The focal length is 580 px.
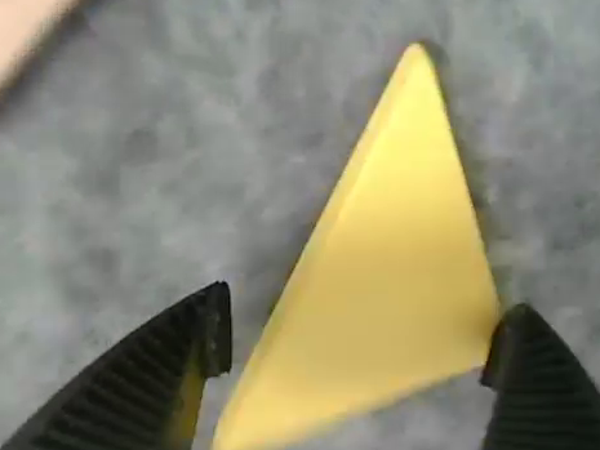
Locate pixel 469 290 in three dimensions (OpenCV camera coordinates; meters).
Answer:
(0.033, 0.013, 0.117)

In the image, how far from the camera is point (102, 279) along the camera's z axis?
0.420 ft

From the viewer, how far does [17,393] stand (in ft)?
0.470

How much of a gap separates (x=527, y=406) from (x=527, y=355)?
0.046ft

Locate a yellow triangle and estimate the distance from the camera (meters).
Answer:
[394, 290], 0.116 meters

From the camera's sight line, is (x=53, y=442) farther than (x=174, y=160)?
No

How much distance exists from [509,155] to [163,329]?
0.074 meters

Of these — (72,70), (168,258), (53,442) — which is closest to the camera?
(53,442)

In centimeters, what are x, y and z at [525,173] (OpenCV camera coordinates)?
(4.4, -1.0, 11.9)

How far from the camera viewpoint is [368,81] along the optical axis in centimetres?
10.8

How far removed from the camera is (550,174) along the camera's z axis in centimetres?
11.9

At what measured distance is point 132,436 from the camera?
8.5 cm

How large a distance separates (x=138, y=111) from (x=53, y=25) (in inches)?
0.82

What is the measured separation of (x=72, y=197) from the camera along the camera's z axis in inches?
4.64

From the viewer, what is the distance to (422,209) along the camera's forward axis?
11.0cm

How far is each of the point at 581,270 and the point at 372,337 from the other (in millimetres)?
48

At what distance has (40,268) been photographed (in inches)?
4.96
